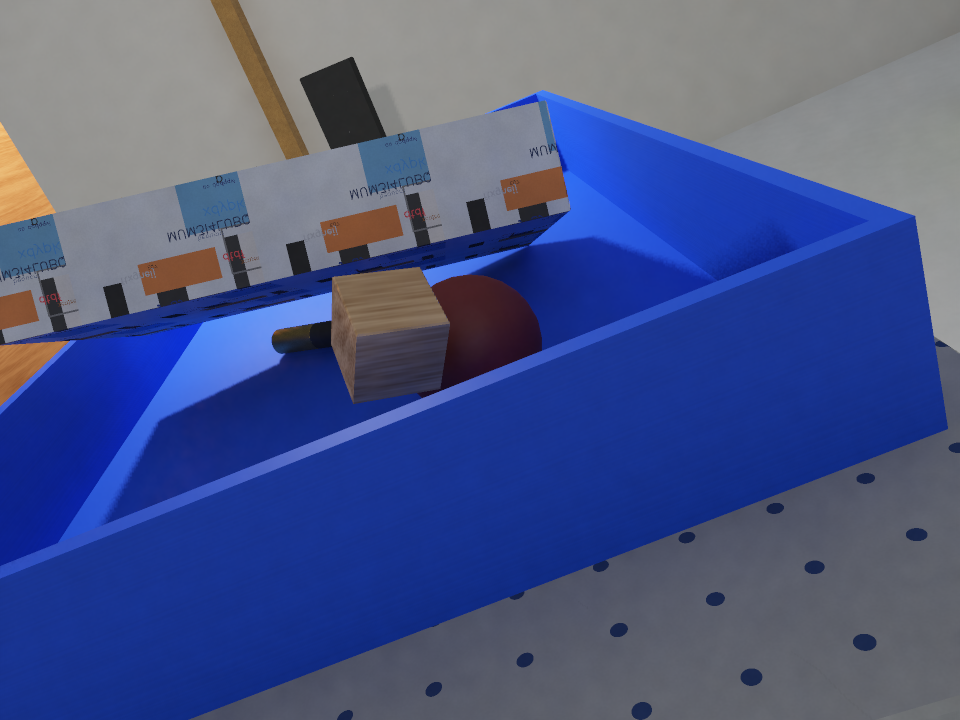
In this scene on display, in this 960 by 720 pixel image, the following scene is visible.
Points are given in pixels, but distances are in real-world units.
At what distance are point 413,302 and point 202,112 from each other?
10.681 ft

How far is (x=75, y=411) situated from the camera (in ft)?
1.621

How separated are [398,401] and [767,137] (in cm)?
342.2

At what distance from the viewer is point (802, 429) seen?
0.817ft

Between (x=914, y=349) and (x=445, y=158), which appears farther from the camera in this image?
(x=445, y=158)

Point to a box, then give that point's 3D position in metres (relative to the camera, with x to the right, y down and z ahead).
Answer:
[282, 230], at (-0.097, -0.064, 0.386)

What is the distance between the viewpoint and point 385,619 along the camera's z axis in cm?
26.0

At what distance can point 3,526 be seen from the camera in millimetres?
394

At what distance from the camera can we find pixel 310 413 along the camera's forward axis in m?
0.458

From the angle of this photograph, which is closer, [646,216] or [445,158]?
[445,158]

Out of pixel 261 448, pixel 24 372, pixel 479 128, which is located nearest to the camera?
pixel 479 128

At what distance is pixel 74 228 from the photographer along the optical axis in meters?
0.381

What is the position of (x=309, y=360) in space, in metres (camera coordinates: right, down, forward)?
(-0.118, 0.000, 0.543)

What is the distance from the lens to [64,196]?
319.8 cm

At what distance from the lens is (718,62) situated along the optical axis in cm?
359.2

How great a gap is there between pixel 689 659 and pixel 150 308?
29.7 cm

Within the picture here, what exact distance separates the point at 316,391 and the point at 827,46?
392.1 centimetres

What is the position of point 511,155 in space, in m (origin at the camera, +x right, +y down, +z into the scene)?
(0.016, -0.101, 0.388)
